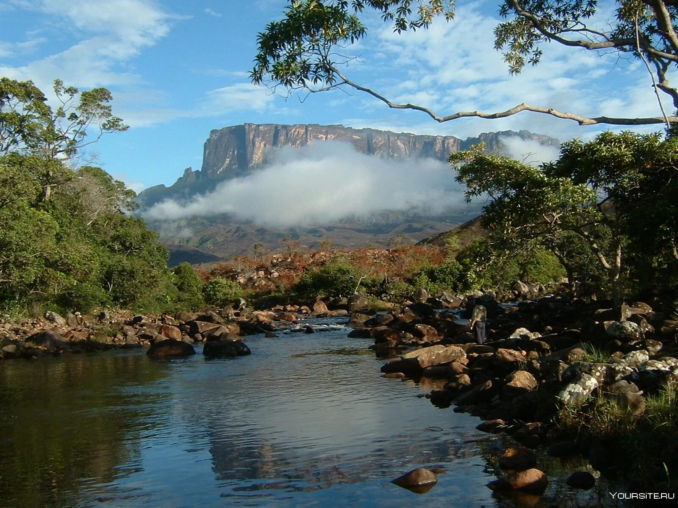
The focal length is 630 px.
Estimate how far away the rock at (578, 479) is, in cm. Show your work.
Endpoints: (566, 478), (595, 482)
Real size ≈ 33.6 cm
Apparent size = √((595 − 566)² + (482 − 478)²) = 29 px
Distance = focal length × real size ÷ apparent size = 630 × 33.6 ÷ 29 = 729.9 cm
